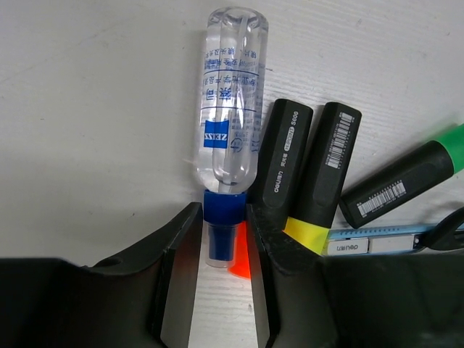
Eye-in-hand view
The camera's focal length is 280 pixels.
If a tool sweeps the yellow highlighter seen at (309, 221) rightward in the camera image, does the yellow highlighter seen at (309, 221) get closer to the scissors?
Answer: Yes.
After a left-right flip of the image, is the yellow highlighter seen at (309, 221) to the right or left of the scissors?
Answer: Right.
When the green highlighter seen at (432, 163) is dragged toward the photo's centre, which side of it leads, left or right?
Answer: Left.
